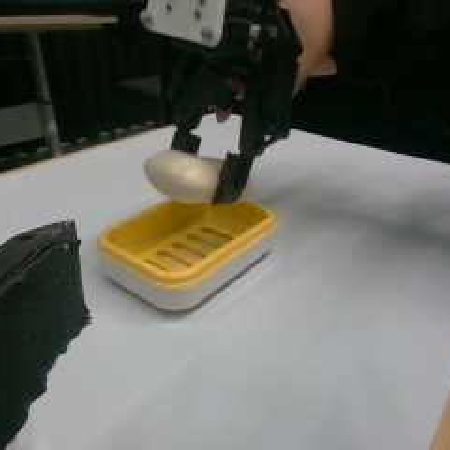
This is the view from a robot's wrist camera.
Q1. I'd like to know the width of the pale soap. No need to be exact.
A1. It measures about 0.03 m.

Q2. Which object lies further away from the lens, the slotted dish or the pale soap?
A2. The slotted dish is the farther one.

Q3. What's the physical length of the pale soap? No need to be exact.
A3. That's around 0.05 m.

